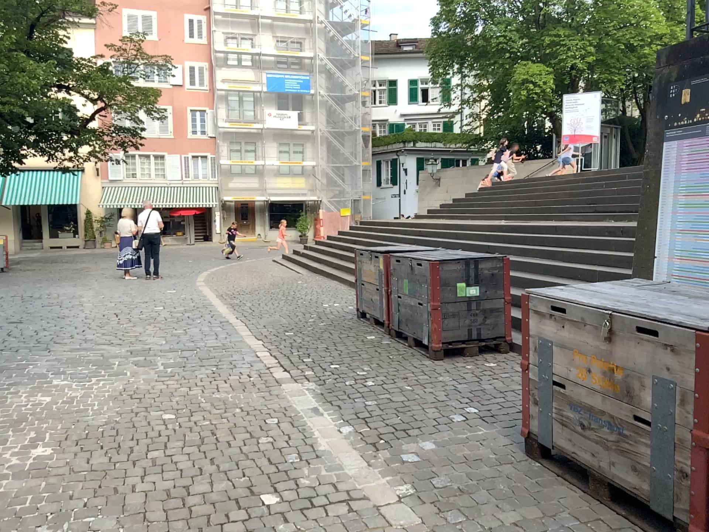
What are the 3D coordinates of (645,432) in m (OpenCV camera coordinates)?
(1.27, 0.71, 2.52)

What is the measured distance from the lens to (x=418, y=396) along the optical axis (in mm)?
4637

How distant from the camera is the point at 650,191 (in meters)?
3.75

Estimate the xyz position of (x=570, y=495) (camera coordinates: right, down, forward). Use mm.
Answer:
(1121, 1159, 2982)

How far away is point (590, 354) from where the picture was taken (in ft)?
9.20

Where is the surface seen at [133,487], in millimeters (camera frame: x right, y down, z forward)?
(-1143, 1173, 3131)

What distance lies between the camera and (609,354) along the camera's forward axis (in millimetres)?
2682

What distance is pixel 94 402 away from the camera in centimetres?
461

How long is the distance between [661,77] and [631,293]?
4.97 feet

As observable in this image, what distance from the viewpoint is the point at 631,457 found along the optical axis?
259cm

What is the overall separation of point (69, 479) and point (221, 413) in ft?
4.24

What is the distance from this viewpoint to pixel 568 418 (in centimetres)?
298

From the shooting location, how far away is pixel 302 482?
3.23 meters

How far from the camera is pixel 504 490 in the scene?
3.06m

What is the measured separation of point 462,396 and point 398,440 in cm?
98
